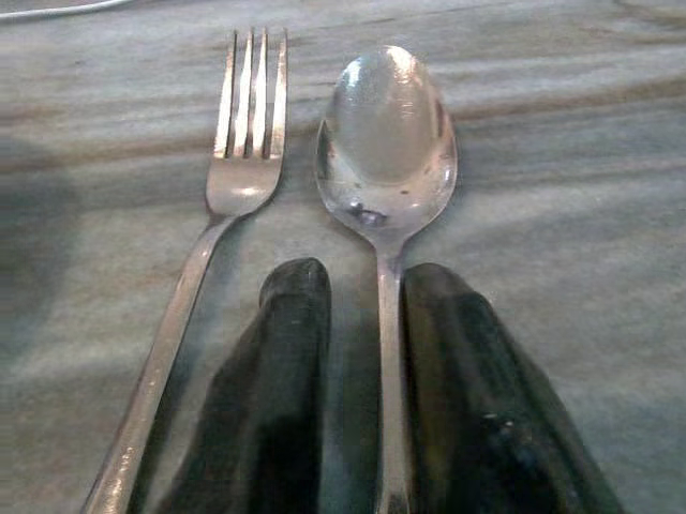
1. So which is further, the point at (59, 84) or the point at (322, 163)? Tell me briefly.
The point at (59, 84), by depth.
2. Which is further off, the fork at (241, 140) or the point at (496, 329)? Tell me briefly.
Looks like the fork at (241, 140).
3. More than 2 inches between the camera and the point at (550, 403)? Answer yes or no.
yes
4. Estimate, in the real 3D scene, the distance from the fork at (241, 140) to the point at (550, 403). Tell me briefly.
Around 4.6 inches.
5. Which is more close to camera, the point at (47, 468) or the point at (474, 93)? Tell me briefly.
the point at (47, 468)
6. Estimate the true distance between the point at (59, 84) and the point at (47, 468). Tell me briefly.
About 6.5 inches, straight-line.
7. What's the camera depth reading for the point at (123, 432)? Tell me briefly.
Depth: 3.4 inches.
